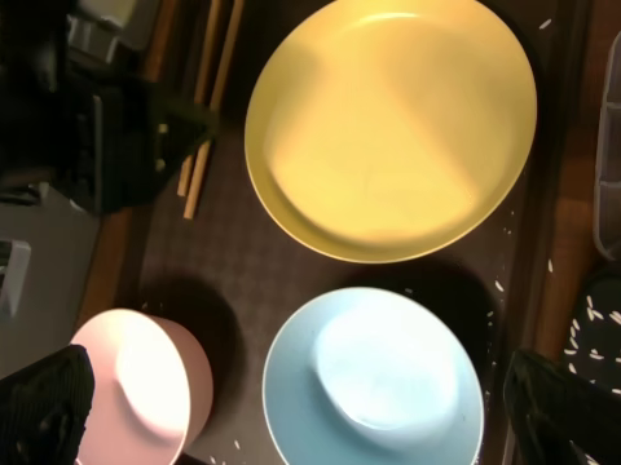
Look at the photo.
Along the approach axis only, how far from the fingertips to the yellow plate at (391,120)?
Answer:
Roughly 21.6 cm ahead of the tips.
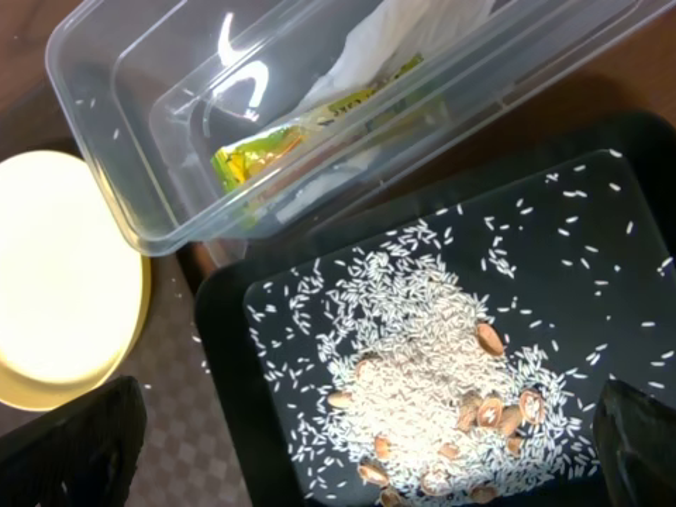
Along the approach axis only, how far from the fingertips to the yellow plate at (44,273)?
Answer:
Roughly 23.3 cm ahead of the tips.
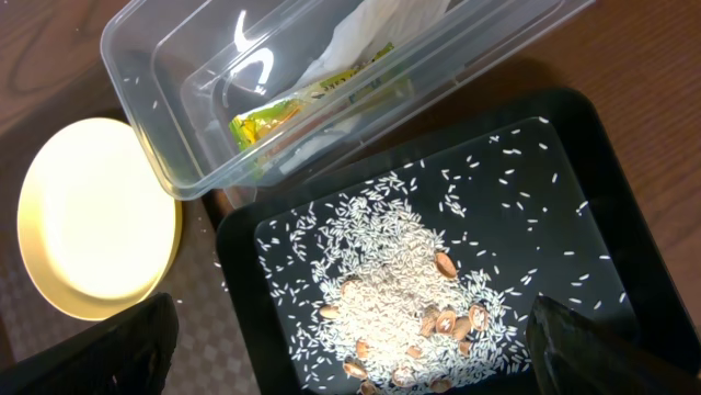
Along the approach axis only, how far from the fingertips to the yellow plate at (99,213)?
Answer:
Roughly 23.3 cm ahead of the tips.
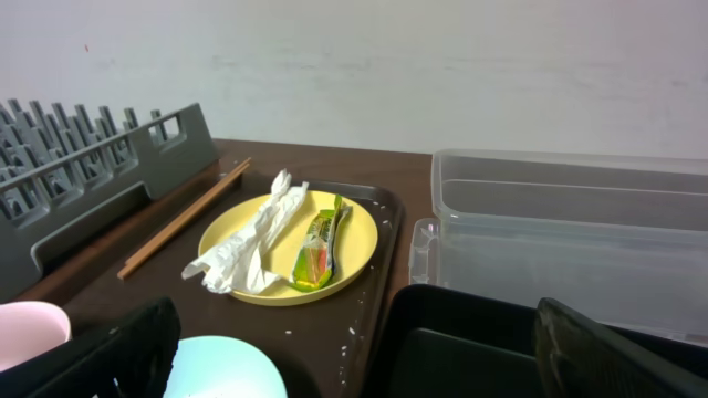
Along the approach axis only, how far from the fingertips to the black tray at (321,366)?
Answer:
Roughly 12.0 cm ahead of the tips.
